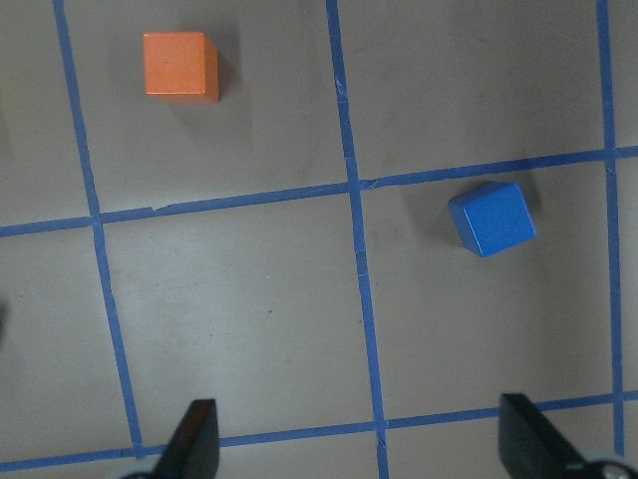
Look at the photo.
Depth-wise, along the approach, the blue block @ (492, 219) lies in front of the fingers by twenty-three centimetres.
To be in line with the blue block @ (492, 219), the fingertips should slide thirteen centimetres to the right.
